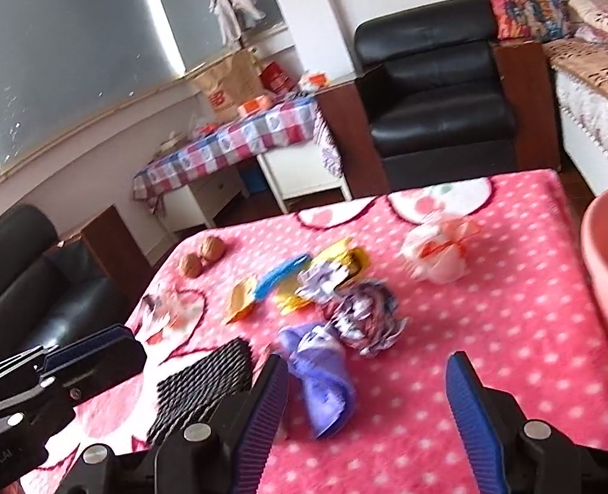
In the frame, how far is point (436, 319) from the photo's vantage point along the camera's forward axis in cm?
24.8

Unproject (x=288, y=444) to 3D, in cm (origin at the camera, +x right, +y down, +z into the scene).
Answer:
(-1.4, 12.4, 21.1)

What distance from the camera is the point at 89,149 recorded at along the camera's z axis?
1.793 m

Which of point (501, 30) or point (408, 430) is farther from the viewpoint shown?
point (501, 30)

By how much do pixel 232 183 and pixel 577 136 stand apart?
6.294 feet

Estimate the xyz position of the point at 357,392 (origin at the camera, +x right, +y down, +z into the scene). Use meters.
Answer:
(0.033, 0.095, 0.225)

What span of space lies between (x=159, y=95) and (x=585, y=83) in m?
2.379

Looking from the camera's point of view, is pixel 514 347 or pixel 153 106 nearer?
pixel 514 347

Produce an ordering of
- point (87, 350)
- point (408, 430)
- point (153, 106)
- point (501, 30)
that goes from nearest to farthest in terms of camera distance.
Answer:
point (87, 350) < point (408, 430) < point (501, 30) < point (153, 106)

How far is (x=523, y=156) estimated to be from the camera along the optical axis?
1187 mm

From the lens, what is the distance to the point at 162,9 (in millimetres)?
2148

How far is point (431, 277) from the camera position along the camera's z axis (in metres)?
0.263

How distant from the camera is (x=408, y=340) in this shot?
0.245 m

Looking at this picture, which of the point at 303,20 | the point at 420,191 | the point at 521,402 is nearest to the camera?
the point at 521,402

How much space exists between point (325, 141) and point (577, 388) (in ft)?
4.660

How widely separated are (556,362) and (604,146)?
84.4 centimetres

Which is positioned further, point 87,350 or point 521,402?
point 521,402

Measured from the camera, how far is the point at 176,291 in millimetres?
465

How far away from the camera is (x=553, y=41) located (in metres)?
1.157

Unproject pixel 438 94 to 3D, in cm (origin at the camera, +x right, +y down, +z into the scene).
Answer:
(54.6, -66.2, 139.5)

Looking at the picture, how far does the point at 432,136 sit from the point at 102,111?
1.850m

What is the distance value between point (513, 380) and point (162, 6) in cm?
295.1

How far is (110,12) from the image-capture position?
72.17 inches
